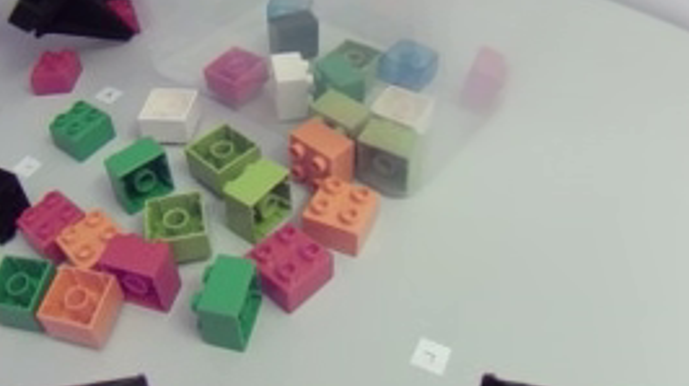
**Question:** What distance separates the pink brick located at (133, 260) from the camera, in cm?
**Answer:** Roughly 26.8 cm from the viewpoint.

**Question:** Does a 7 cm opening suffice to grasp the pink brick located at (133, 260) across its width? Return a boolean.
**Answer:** true

